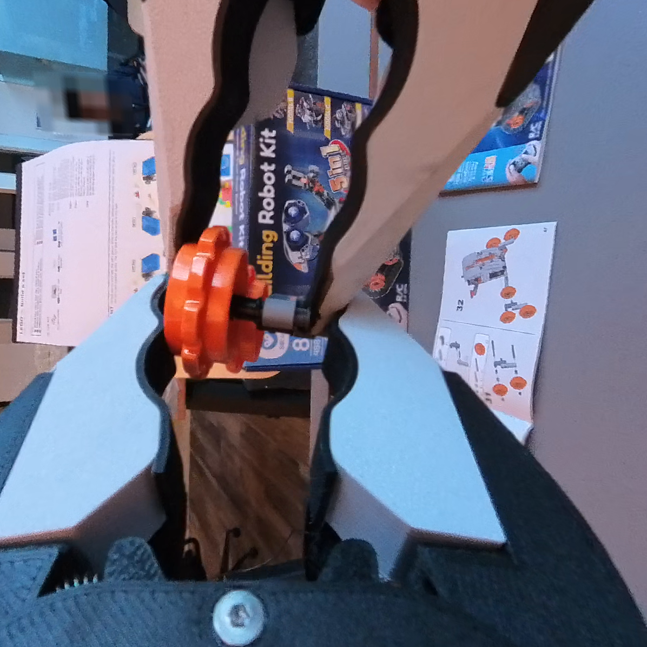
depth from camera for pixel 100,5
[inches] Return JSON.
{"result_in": 134.4}
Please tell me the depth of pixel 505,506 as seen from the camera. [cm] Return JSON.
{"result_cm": 7.2}
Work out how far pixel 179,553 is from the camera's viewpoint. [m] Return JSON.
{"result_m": 2.667}
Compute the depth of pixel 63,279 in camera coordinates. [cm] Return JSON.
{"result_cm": 55.6}
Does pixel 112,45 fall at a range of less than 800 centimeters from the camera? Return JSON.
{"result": true}
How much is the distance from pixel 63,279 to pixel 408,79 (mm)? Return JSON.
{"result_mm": 607}
